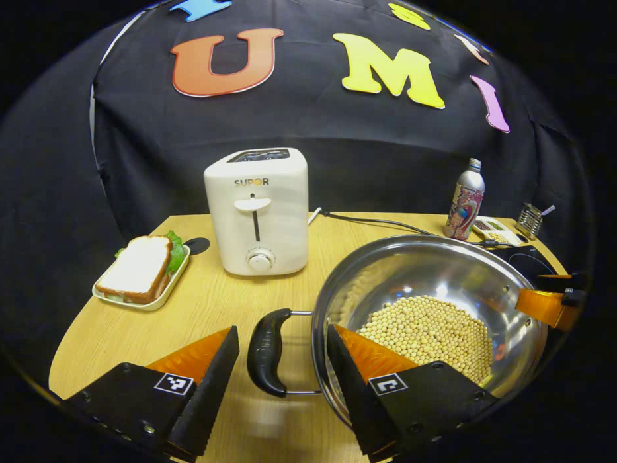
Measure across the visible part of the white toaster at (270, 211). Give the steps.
Actual span ~ 10.6 cm
Edges: (211, 216), (307, 208)
Span in pixels = sqrt((307 - 211)**2 + (216 - 208)**2) = 96 px
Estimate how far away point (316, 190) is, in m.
0.516
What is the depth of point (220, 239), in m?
0.238
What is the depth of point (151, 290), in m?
0.200
